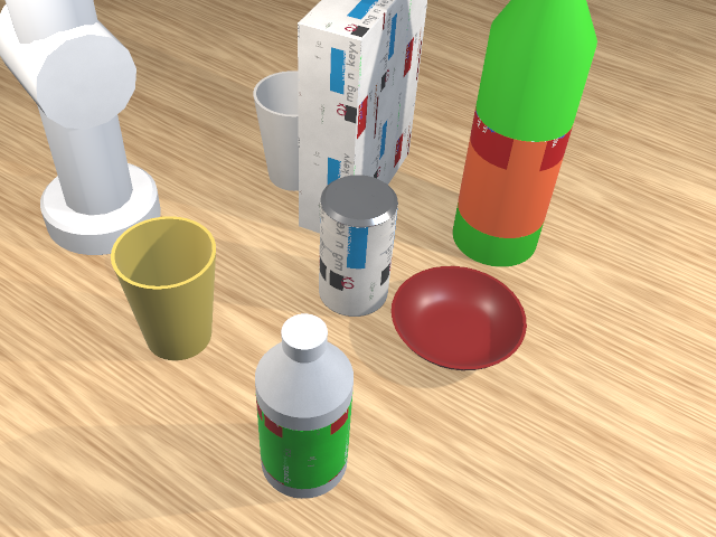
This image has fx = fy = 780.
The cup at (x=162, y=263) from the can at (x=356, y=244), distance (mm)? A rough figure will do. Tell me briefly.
Somewhere around 171 millimeters.
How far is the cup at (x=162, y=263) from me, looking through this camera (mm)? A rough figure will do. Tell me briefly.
About 682 millimeters from the camera.
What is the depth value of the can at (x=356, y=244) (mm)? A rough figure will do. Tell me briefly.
Somewhere near 657 millimeters.
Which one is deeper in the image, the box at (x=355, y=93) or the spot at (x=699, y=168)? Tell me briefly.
The spot at (x=699, y=168) sits farther back.
